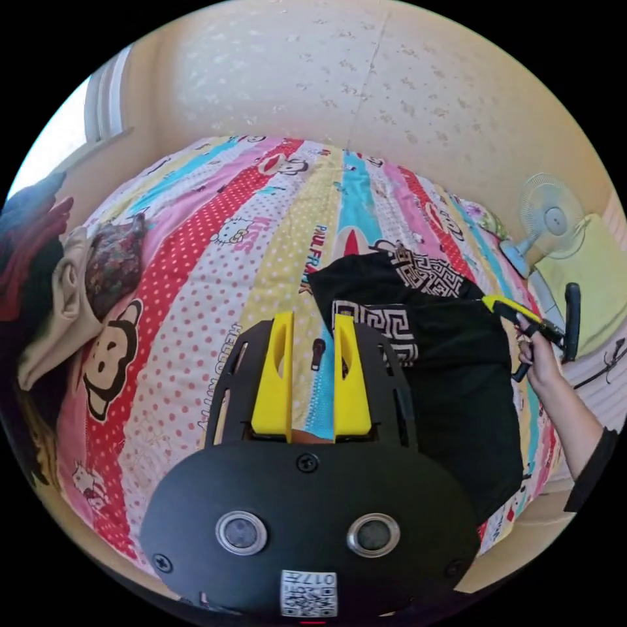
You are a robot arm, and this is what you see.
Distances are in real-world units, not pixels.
The segment joining the spot at (342, 430) and the spot at (336, 278) has a length of 0.253 metres.
Measured from the camera, the spot at (336, 278) is 0.289 metres away.
A straight line from the spot at (469, 294) to the spot at (400, 459) would be 0.483 metres long.
Along the camera's viewing axis, the spot at (338, 290) is 0.281 metres out.
From the look of it, the spot at (400, 459) is 0.045 metres from the camera.
